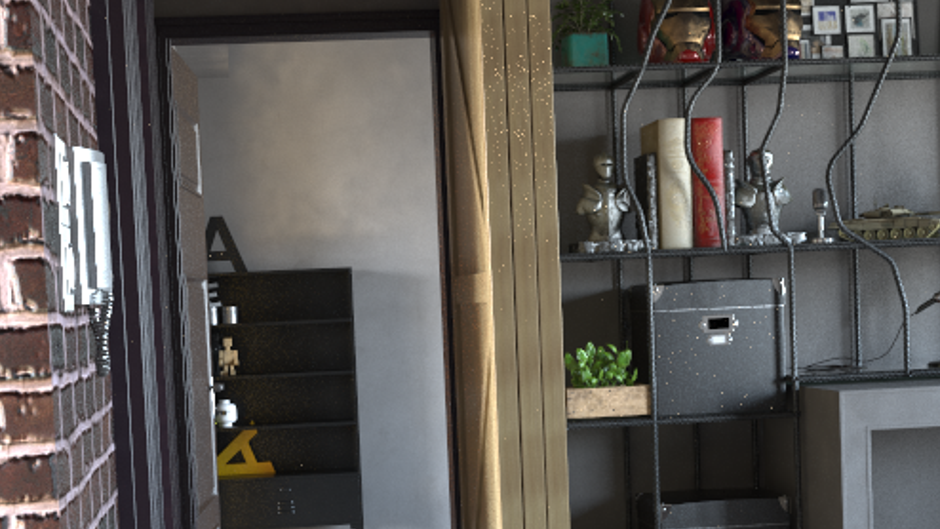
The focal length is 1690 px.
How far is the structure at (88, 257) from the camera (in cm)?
282.8
